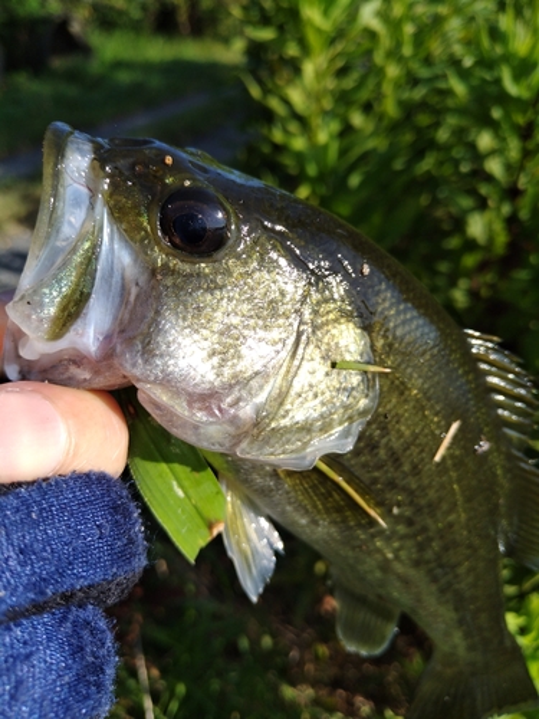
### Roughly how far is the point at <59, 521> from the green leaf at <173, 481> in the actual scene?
1.1 inches

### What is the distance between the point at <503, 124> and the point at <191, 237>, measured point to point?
4.7 inches

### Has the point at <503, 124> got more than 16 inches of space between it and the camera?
no

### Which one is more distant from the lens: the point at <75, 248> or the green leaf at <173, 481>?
the green leaf at <173, 481>

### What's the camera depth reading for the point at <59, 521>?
6.6 inches

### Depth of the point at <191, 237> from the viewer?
6.8 inches

